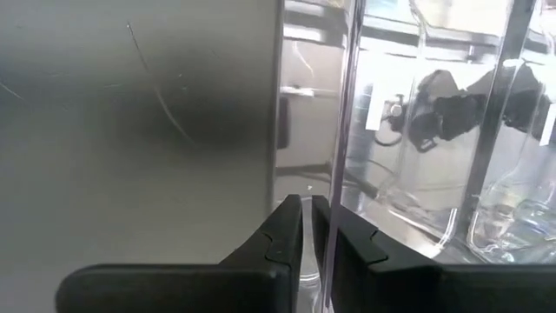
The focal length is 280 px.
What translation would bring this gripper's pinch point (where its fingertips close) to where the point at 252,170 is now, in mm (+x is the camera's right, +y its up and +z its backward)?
(-26, 13, -49)

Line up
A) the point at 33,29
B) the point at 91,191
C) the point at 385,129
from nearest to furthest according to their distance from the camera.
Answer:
the point at 33,29 → the point at 91,191 → the point at 385,129

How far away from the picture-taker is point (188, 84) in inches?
5.29

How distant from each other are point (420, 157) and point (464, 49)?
2.79 inches

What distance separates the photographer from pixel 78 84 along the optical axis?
0.121 metres

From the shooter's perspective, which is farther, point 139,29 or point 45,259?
point 45,259

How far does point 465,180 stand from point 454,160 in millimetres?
22

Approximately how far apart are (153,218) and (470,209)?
227 mm

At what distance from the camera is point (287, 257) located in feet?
0.200

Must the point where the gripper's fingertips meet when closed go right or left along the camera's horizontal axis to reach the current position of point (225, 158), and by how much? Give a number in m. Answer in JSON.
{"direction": "left", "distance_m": 0.040}

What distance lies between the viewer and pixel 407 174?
0.617 ft

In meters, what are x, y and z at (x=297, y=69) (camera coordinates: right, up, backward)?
(0.009, 0.048, -0.148)

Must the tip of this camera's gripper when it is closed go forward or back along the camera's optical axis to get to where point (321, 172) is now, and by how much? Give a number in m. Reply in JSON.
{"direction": "forward", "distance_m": 0.063}

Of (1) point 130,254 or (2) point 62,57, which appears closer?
(2) point 62,57

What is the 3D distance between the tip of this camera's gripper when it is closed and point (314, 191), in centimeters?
6.6

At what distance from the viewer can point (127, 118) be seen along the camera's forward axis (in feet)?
0.431

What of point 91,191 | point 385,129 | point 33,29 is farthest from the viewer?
point 385,129

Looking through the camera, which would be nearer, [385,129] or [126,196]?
[126,196]

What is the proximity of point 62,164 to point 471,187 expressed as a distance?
258 mm

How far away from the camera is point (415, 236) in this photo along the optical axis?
204 mm

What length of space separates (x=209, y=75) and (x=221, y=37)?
0.018m

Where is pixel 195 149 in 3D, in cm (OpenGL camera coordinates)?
(-4.4, 0.5, -14.5)

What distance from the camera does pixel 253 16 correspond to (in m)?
0.132

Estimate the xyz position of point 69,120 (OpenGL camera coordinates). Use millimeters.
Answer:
(-94, 18, -125)

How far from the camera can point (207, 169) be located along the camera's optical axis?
0.495ft

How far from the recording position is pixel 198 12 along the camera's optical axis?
12.5 cm

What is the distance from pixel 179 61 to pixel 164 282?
0.118m
